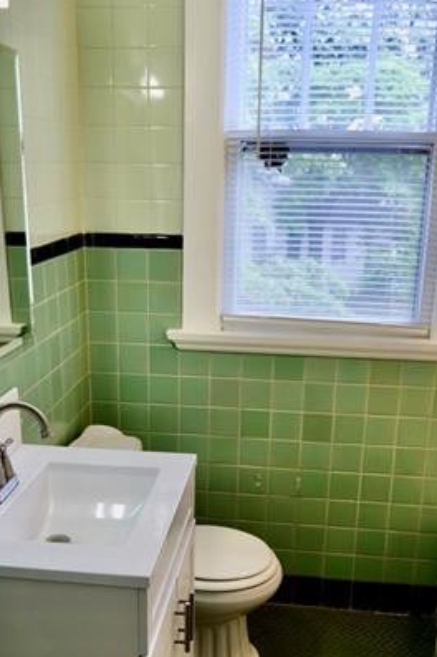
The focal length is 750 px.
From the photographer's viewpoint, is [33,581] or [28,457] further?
[28,457]

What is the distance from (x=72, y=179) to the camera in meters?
2.49

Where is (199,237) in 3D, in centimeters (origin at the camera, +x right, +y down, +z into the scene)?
(-7, -30, 255)

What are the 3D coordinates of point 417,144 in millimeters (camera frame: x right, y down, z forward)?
(616, -559, 2431)

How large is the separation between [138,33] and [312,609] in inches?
81.1

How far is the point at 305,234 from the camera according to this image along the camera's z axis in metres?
2.52

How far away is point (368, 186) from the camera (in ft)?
8.11

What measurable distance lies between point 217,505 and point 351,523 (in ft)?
1.61

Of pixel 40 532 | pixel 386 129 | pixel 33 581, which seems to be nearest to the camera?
pixel 33 581

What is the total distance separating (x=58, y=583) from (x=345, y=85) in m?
1.77

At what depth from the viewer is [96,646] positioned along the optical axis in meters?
1.31

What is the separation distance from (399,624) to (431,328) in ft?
3.50

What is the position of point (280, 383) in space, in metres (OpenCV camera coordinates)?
(0.21, 0.19, 2.60)

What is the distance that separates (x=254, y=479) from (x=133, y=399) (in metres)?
0.53

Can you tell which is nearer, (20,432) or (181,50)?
(20,432)

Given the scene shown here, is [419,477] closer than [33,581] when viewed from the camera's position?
No

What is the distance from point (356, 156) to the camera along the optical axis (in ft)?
8.06

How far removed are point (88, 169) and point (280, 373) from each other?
94 centimetres

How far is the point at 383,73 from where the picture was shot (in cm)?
240

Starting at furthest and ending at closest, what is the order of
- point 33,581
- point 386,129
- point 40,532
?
point 386,129 > point 40,532 > point 33,581

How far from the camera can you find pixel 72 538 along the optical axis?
1.68m

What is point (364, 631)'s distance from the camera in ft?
8.38

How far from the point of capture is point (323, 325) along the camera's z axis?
2547 mm
